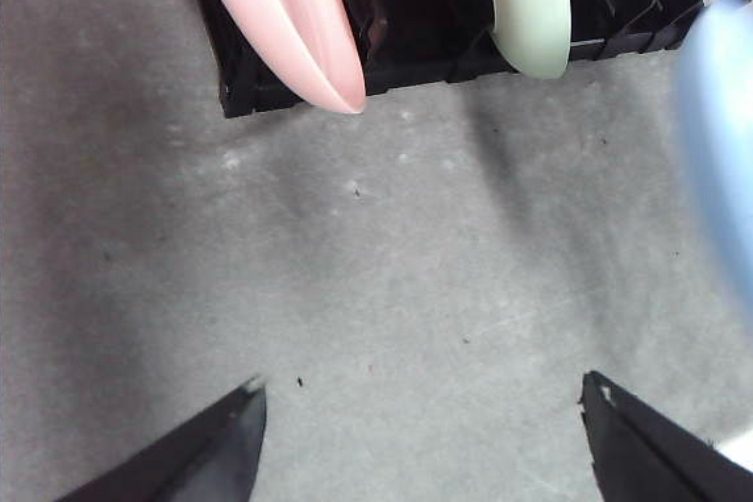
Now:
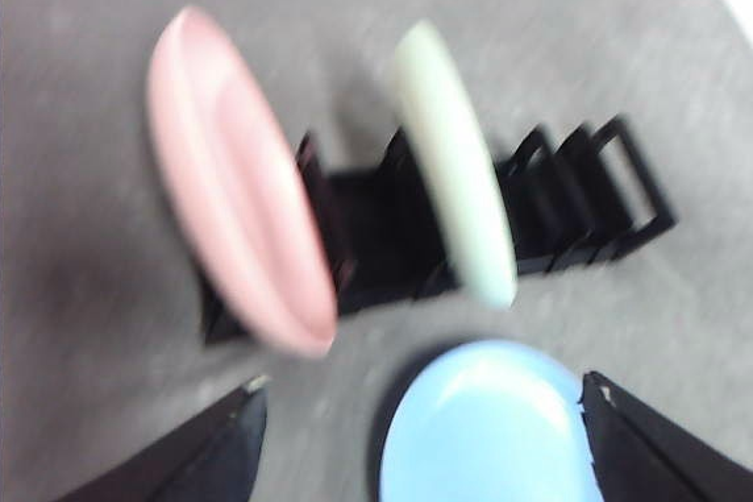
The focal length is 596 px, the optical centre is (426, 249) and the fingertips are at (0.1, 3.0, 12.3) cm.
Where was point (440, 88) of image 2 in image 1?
out of view
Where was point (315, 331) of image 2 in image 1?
[342, 91]
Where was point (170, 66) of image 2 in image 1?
out of view
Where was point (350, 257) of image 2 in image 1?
[378, 15]
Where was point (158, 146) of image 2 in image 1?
out of view
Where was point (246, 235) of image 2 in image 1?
out of view
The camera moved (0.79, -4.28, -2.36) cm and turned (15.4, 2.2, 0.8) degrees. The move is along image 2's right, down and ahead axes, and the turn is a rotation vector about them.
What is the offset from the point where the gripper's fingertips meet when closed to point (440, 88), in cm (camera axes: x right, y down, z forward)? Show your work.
Match in image 1: out of view, so can't triangulate
Estimated depth ~ 33.9 cm
Right of the camera = (x - centre x) * depth / focal length = (440 - 426) * 33.9 / 596 = 0.8 cm
Down from the camera = (y - centre y) * depth / focal length = (88 - 249) * 33.9 / 596 = -9.2 cm
From the fingertips = (right, down, depth) - fingertips = (0.8, -9.2, 33.9) - (0.1, 3.0, 12.3) = (0.7, -12.2, 21.6) cm
Would closing now pinch that exact spot? no
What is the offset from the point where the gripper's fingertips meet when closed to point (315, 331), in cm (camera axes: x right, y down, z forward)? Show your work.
Match in image 1: (342, 91)
Lens distortion: small
Without the rotation = (342, 91) rotated by (-15.4, -2.2, -0.8) degrees = (321, 256)
Disparity in y = 256 - 331 = -75 px
Pixels from centre = 256 - 249 = 7 px
Depth = (focal length * move down - pixels from centre * move ahead) / disparity = (596 * (-4.28) - 7 * (-2.36)) / (-75) = (-2550.88 - (-16.52)) / (-75) = -2534.36 / (-75) = 33.8 cm
Right of the camera = (x - centre x) * depth / focal length = (315 - 426) * 33.8 / 596 = -6.3 cm
Down from the camera = (y - centre y) * depth / focal length = (331 - 249) * 33.8 / 596 = 4.7 cm
From the fingertips = (right, down, depth) - fingertips = (-6.3, 4.7, 33.8) - (0.1, 3.0, 12.3) = (-6.4, 1.7, 21.5) cm
Would closing now pinch that exact spot? no
